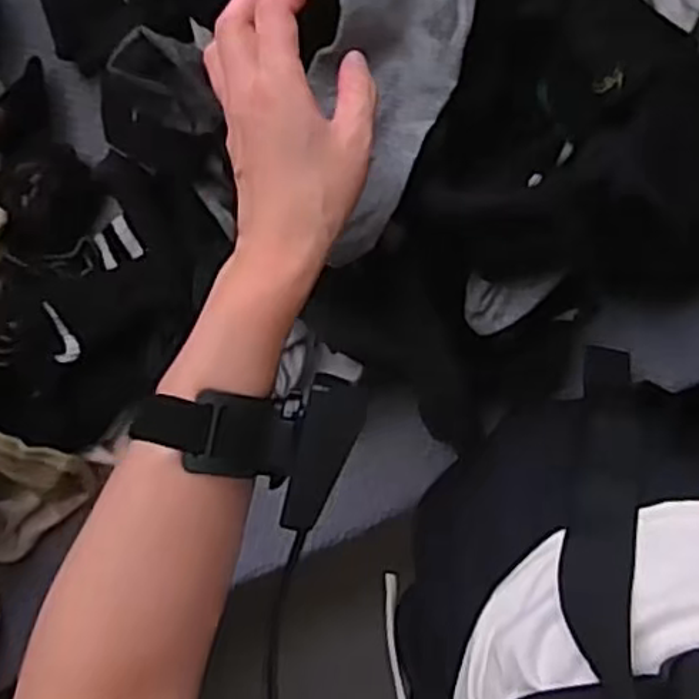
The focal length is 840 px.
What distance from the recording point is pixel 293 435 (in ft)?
1.346

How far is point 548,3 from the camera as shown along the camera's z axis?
1.600 feet

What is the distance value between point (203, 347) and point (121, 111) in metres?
0.238

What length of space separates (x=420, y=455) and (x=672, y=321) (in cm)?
22.0

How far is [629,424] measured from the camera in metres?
0.483

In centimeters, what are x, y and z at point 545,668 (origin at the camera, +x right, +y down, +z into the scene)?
(8.4, 13.0, 36.7)

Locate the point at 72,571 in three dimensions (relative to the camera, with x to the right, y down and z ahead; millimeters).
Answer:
(-114, 89, 384)

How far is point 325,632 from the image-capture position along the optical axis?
0.787m

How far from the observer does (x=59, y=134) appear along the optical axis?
0.657 meters

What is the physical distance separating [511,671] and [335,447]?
0.125 m

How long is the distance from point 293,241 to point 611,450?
0.206 meters

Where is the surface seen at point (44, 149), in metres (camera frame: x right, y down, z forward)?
(-0.230, -0.158, 0.656)

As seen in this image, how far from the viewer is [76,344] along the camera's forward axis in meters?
0.645

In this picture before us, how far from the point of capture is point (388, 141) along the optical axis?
18.47 inches

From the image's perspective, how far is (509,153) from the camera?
1.675 ft

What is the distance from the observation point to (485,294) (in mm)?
542
